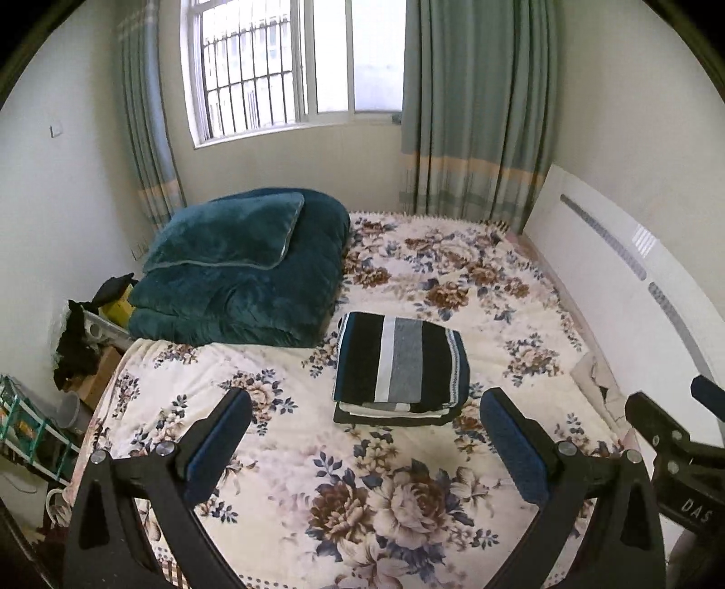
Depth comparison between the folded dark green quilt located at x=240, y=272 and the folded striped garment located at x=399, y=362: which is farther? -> the folded dark green quilt
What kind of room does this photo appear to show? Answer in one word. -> Bedroom
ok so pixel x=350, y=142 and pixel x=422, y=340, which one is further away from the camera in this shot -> pixel x=350, y=142
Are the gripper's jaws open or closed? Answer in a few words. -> They are wide open
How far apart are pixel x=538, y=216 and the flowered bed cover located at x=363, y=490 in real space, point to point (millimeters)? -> 1431 millimetres
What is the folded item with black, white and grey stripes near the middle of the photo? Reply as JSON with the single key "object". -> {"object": "folded garment"}
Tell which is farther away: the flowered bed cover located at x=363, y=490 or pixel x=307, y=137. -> pixel x=307, y=137
